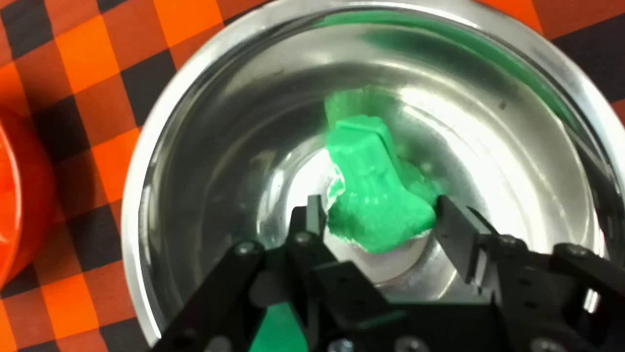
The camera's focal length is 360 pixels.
Seen from the camera, which is farther off, the spot at pixel (394, 20) or the spot at pixel (195, 14)?
A) the spot at pixel (195, 14) B) the spot at pixel (394, 20)
A
Seen from the camera, which is farther off, the spot at pixel (367, 41) or the spot at pixel (24, 240)?
A) the spot at pixel (24, 240) B) the spot at pixel (367, 41)
A
Seen from the camera, which is farther off, the spot at pixel (299, 27) or the spot at pixel (300, 183)?
A) the spot at pixel (299, 27) B) the spot at pixel (300, 183)
B
depth of the spot at pixel (126, 294)
A) 3.4 inches B) 9.8 inches C) 5.8 inches D) 16.5 inches
B
Next, the distance between the spot at pixel (367, 41) and the spot at pixel (299, 27).
A) 1.2 inches B) 0.3 inches C) 0.6 inches
A
